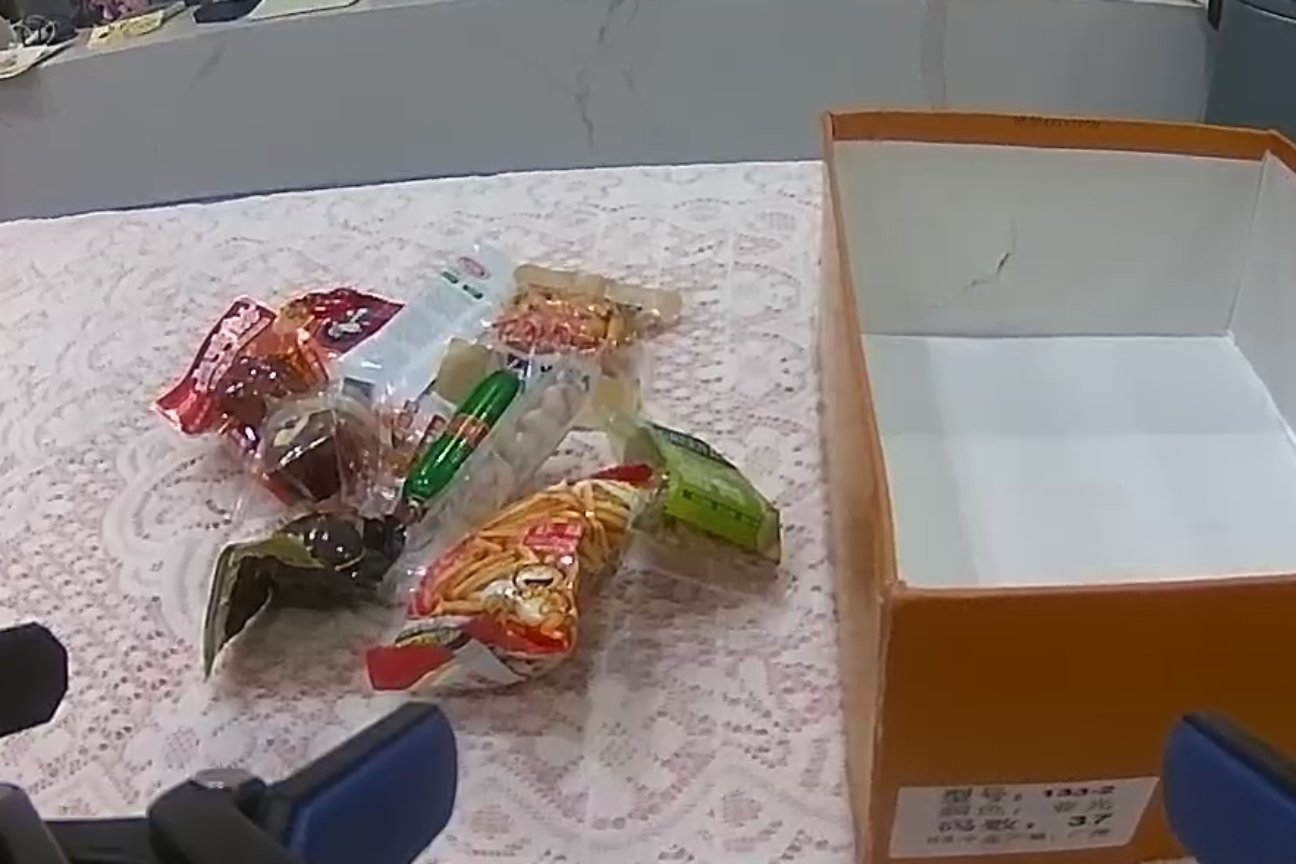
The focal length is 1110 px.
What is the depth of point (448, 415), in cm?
45.6
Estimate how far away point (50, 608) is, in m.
0.363
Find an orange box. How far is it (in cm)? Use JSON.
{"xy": [1161, 436], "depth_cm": 45.8}
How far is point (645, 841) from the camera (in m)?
0.303
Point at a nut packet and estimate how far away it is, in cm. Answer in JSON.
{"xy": [492, 615], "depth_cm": 31.0}
